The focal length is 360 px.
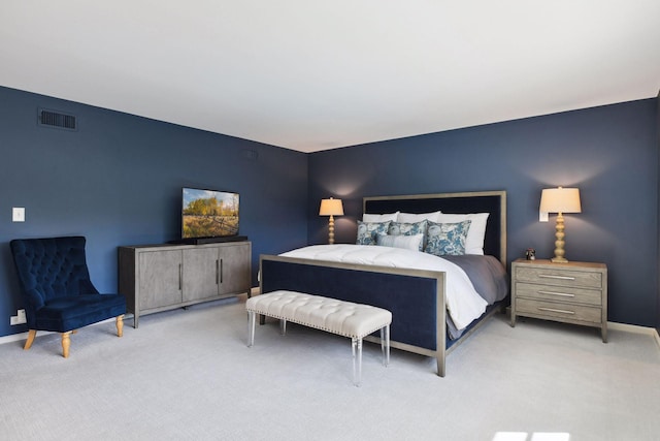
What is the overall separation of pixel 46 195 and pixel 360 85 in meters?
3.21

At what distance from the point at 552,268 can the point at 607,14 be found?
7.41 feet

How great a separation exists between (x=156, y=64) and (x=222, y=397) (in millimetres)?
2452

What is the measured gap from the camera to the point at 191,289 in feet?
13.8

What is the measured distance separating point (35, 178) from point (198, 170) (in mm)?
1738

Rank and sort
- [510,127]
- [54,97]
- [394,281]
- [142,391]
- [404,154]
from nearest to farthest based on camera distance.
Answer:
1. [142,391]
2. [394,281]
3. [54,97]
4. [510,127]
5. [404,154]

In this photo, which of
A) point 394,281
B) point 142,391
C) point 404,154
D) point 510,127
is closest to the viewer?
point 142,391

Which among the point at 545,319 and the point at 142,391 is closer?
the point at 142,391

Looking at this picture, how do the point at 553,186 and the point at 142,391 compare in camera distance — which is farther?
the point at 553,186

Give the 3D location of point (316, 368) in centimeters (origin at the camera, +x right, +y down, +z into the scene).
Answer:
(-10, 111, 271)

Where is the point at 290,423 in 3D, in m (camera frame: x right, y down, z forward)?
(-0.22, 1.12, 1.98)

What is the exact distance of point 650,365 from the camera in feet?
9.05

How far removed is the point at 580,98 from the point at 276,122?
127 inches

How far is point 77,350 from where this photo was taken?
120 inches

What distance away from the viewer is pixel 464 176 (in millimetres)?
4668

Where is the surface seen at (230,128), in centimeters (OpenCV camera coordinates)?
(-131, -121, 476)

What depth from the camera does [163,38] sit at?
7.77 ft

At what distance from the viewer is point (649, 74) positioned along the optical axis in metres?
2.95

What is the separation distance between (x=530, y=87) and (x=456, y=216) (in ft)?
5.53

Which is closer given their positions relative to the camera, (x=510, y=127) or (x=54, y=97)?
(x=54, y=97)

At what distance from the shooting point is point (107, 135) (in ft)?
13.0

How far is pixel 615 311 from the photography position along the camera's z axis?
369 cm

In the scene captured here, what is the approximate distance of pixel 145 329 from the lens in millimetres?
3648
